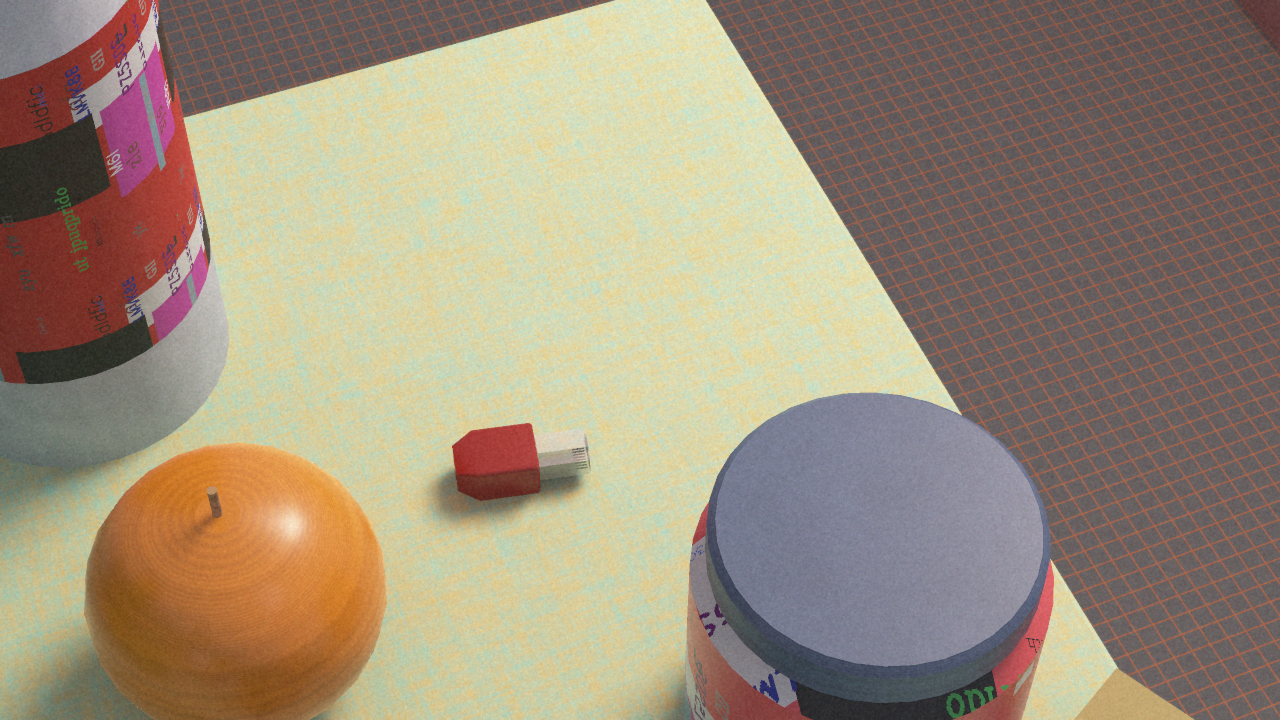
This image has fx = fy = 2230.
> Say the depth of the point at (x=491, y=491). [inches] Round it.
25 inches
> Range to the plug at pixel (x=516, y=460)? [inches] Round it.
25 inches
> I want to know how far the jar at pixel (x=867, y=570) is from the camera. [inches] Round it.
20 inches
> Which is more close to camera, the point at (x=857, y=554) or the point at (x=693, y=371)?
the point at (x=857, y=554)
